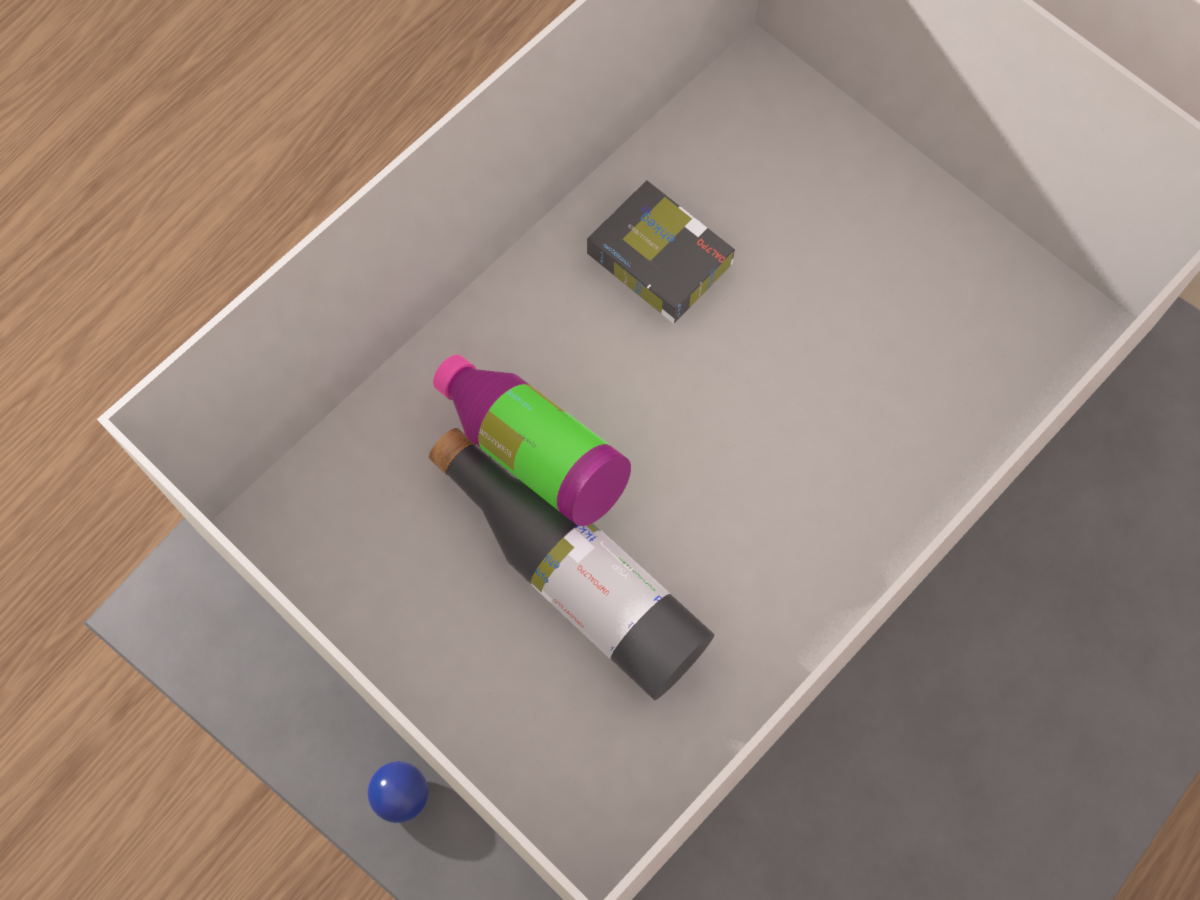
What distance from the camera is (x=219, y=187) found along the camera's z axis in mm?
1942

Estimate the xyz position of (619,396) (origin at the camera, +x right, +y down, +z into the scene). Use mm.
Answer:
(14, -39, 1100)

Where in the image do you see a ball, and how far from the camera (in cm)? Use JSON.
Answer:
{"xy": [398, 792], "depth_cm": 96.8}

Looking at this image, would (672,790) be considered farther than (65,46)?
No

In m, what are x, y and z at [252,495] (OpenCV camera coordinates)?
(-0.250, 0.033, 1.076)

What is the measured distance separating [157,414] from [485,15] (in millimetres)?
1267

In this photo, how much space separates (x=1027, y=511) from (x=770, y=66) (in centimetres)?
41.0

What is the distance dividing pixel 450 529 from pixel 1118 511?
479 millimetres

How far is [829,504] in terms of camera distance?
3.514 ft

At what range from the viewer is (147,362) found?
1.858m

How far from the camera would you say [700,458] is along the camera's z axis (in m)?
1.083

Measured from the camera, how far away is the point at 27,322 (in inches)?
73.92

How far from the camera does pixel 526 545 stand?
1005mm

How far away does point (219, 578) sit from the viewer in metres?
1.058

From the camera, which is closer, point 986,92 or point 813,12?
point 986,92

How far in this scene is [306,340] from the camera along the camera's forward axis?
988 millimetres

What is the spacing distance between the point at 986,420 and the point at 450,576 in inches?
15.96

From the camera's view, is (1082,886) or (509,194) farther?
(509,194)
